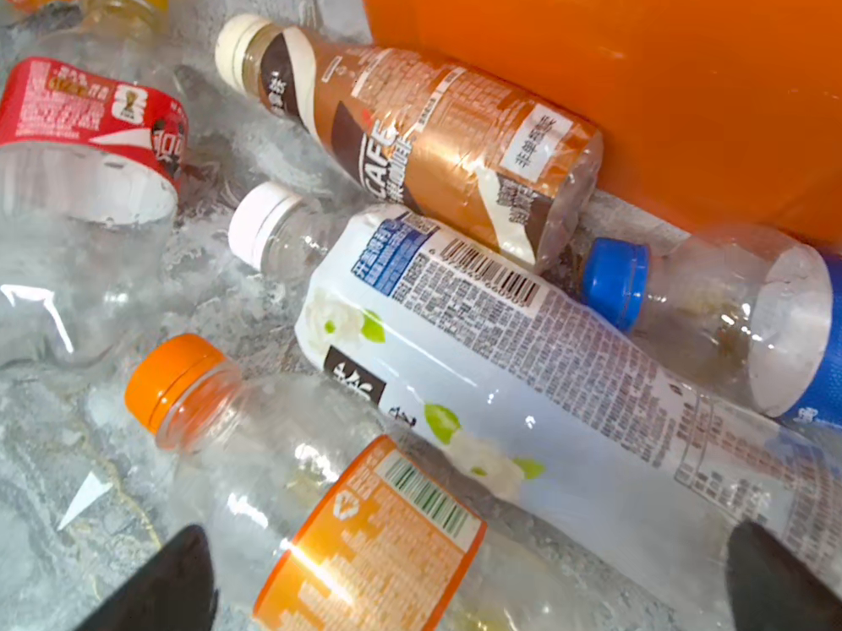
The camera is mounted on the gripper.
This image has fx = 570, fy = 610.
Query: Someone who gets it right says the blue-labelled bottle at (x=825, y=339) is on which side of the gripper in the camera view, right or left?
Result: Right
Query: Which way should the gripper move sideways to back away from the blue-labelled bottle at (x=825, y=339), left or right, from the camera's view?
Result: Left
